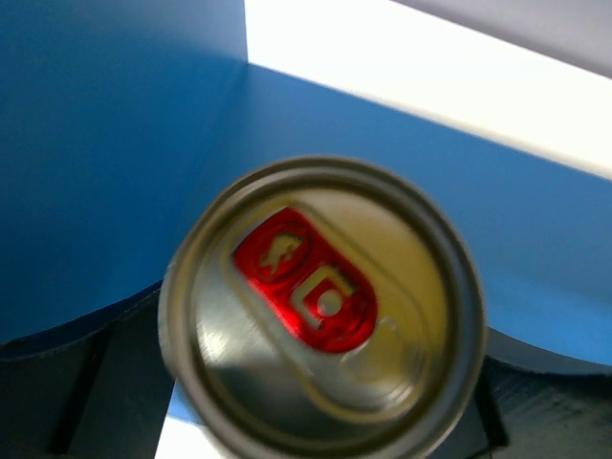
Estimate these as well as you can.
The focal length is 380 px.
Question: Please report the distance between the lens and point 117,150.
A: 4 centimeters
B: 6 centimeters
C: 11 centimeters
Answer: C

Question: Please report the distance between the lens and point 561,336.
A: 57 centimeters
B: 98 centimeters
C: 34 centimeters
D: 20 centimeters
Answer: D

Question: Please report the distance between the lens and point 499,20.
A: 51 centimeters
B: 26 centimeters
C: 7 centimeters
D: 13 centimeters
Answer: B

